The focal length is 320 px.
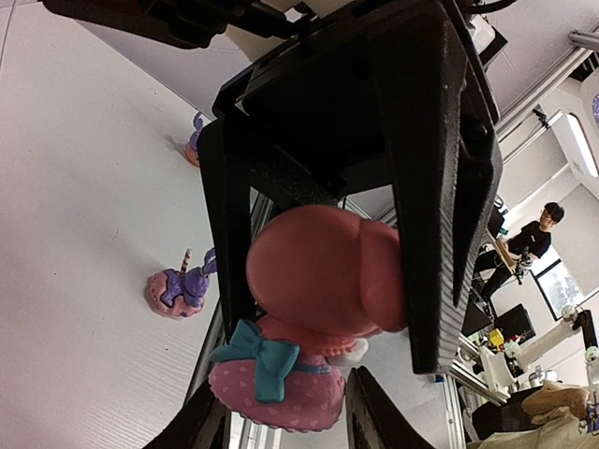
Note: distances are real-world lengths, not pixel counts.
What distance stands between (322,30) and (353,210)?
703 millimetres

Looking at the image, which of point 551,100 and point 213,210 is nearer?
point 213,210

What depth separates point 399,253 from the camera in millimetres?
64

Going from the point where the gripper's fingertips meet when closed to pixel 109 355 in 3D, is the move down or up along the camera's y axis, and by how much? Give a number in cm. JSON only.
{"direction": "down", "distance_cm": 7.5}

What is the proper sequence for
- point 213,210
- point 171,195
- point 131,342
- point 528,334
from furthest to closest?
point 528,334
point 171,195
point 131,342
point 213,210

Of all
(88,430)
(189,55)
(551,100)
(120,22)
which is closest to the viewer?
(120,22)

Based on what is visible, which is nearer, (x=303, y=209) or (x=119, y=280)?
(x=303, y=209)

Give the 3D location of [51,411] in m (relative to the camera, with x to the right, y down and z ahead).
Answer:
(-0.198, 0.158, 0.177)

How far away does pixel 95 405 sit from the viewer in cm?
20.8

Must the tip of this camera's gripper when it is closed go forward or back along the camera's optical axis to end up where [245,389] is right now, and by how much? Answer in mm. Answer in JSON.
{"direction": "back", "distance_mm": 28}

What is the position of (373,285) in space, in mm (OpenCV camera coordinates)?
(17, 13, 62)

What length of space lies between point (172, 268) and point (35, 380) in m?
0.192

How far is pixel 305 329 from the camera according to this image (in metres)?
0.073

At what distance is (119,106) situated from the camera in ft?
1.524

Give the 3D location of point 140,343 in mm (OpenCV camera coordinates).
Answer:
(-149, 124, 277)

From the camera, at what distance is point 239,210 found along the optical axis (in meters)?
0.099

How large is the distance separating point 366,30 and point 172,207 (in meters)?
0.398

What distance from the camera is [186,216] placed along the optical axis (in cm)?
43.0

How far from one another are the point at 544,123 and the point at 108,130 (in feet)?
9.183

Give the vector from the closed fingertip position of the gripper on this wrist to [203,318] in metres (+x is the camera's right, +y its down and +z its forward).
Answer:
(-0.100, 0.062, 0.254)

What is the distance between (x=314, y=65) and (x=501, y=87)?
0.706 metres

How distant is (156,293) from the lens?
30.8 centimetres

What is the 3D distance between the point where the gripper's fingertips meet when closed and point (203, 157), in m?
0.082

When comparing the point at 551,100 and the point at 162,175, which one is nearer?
the point at 162,175

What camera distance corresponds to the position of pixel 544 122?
1882 millimetres

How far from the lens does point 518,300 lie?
3.657 m

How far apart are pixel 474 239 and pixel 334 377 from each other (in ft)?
0.168
